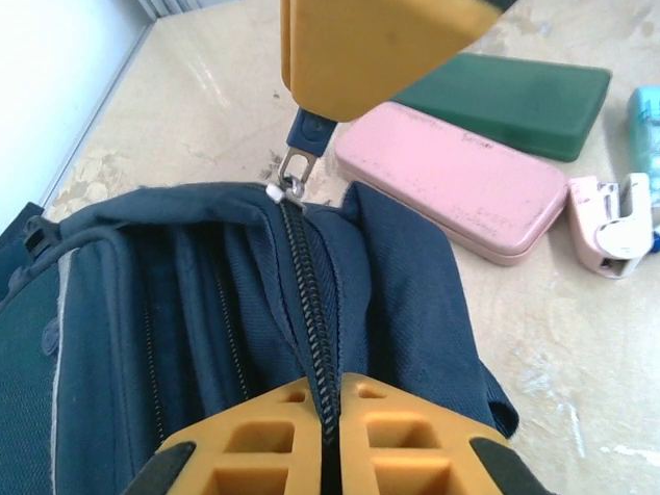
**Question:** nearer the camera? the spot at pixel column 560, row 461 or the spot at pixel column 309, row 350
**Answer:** Of the spot at pixel column 560, row 461 and the spot at pixel column 309, row 350, the camera is closer to the spot at pixel column 309, row 350.

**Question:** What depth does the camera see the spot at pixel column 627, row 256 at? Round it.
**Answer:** From the viewpoint of this photo, the spot at pixel column 627, row 256 is 22 cm away.

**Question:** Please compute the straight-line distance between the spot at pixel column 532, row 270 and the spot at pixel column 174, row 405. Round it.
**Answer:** distance from the spot at pixel column 532, row 270 to the spot at pixel column 174, row 405 is roughly 22 cm

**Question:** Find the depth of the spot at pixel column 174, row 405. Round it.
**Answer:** The range from the camera to the spot at pixel column 174, row 405 is 14 cm.

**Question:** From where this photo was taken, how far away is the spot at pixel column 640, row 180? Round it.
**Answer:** Along the camera's viewing axis, the spot at pixel column 640, row 180 is 24 cm out.

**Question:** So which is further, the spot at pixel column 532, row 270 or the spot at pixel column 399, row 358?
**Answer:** Of the spot at pixel column 532, row 270 and the spot at pixel column 399, row 358, the one farther from the camera is the spot at pixel column 532, row 270.

